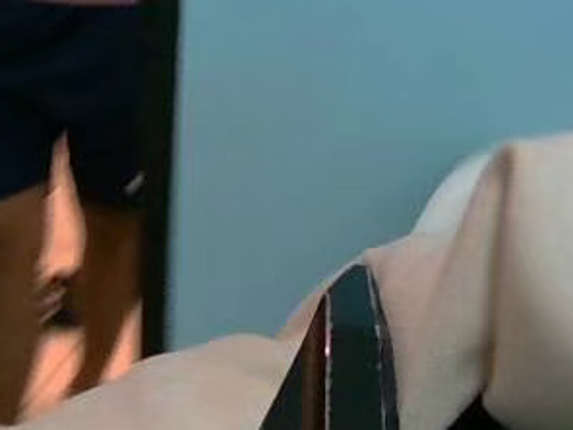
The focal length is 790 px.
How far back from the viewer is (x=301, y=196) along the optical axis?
510mm

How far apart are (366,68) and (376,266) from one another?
38.1 centimetres

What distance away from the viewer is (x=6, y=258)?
1.053 metres

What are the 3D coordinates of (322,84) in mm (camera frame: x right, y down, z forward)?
(22, -80, 478)

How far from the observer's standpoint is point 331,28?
464 millimetres

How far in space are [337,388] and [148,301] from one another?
1.650ft

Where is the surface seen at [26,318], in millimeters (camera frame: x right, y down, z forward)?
(-351, 140, 1101)

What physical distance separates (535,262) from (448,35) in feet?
1.324

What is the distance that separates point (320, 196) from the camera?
0.507 metres

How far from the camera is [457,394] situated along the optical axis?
7.5cm

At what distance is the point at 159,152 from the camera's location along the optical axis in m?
0.524

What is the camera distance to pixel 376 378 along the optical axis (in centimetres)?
7.5

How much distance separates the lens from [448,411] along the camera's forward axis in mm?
74

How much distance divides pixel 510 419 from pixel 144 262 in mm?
498

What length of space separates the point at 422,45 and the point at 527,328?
40.6 cm

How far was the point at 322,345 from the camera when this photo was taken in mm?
79

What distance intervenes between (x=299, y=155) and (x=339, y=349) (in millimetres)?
426

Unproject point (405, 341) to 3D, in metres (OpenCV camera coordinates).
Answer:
(0.012, 0.013, 0.080)
